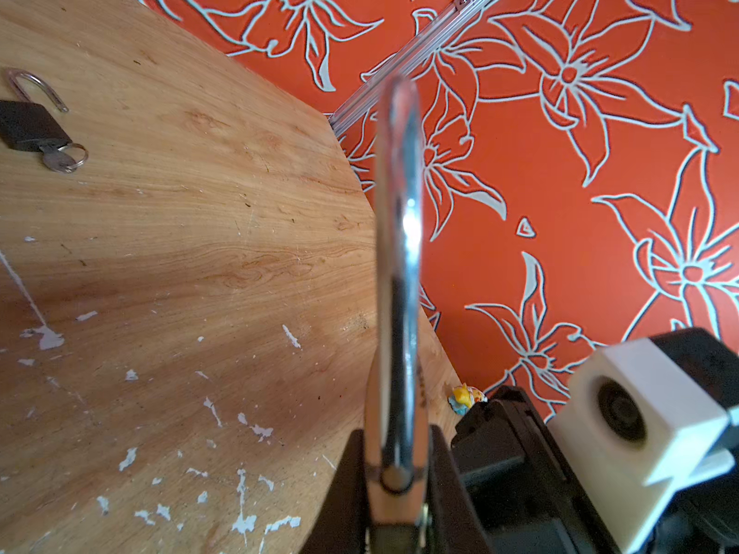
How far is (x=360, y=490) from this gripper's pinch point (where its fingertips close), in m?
0.026

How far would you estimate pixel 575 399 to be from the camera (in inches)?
4.78

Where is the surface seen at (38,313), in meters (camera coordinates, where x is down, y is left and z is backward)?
(0.019, 0.184, -0.190)

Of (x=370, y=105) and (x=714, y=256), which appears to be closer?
(x=714, y=256)

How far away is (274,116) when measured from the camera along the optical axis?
0.514 metres

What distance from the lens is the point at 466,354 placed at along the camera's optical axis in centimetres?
70.5

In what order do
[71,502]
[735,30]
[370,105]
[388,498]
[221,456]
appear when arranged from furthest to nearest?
1. [370,105]
2. [735,30]
3. [221,456]
4. [71,502]
5. [388,498]

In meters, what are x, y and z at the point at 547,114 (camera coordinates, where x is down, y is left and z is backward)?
(-0.301, -0.352, -0.577)

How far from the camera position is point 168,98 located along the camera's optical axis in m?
0.343

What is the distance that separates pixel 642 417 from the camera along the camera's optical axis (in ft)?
0.303

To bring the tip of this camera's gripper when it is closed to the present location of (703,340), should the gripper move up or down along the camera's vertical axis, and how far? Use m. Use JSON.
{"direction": "up", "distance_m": 0.028}

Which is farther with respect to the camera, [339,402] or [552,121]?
[552,121]

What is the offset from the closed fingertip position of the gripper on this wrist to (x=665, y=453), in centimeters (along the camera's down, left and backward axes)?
(0.0, -7.9, 1.1)

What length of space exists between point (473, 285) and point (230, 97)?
0.551 metres

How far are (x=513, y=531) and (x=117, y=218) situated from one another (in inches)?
12.03

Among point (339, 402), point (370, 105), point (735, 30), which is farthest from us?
point (370, 105)

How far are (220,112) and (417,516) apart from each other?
46.1cm

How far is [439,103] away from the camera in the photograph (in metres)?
0.671

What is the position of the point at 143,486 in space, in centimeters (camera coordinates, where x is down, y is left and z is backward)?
(11.1, 12.7, -19.2)

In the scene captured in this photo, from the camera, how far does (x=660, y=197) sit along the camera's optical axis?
0.509 m

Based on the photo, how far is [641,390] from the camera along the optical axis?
0.091 meters

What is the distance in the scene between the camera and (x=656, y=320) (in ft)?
1.751

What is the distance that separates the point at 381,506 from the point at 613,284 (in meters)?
0.678

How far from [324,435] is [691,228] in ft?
2.194

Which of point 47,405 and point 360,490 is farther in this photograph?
point 47,405

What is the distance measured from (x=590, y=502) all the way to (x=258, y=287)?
29.4 centimetres

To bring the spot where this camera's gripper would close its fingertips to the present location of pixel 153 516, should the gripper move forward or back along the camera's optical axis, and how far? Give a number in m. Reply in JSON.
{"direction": "forward", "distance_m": 0.093}
